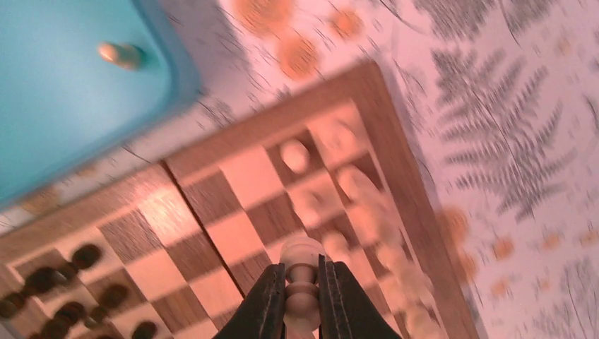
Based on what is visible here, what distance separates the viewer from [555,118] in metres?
0.230

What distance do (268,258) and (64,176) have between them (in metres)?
0.151

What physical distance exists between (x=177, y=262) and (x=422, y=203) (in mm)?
169

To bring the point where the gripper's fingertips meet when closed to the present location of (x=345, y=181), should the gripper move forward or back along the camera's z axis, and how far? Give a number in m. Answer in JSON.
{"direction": "forward", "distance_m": 0.100}

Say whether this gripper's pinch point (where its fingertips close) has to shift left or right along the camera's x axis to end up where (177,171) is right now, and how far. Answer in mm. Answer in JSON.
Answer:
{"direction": "left", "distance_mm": 78}

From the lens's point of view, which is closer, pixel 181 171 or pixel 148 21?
pixel 148 21

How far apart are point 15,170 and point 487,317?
38.3 centimetres

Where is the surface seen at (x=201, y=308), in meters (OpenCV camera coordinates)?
(-0.069, 0.095, 0.209)

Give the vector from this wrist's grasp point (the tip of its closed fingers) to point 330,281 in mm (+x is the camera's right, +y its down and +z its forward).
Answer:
(6, -6, -17)

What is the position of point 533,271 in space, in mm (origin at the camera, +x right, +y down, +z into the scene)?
(201, 86, 259)

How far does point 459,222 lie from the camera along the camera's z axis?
9.51 inches

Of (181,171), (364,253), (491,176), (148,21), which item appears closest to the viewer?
(148,21)

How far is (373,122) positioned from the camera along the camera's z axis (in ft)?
0.631

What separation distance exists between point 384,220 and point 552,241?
16.5 centimetres

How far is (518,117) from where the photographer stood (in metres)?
0.227

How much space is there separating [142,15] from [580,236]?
14.01 inches

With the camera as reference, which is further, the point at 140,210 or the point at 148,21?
the point at 140,210

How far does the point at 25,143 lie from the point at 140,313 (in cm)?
13.6

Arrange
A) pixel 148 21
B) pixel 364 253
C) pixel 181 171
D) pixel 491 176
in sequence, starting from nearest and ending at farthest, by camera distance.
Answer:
pixel 148 21 < pixel 181 171 < pixel 364 253 < pixel 491 176

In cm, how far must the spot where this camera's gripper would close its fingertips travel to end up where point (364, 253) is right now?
12.6

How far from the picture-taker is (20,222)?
0.683ft

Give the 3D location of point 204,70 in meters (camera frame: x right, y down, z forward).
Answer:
(-0.064, -0.067, 0.200)

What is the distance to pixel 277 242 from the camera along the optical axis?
8.00 inches

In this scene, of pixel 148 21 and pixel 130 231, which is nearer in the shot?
pixel 148 21

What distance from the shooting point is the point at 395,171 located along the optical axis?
0.201m

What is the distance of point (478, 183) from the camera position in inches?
9.28

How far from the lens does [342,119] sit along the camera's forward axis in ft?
0.624
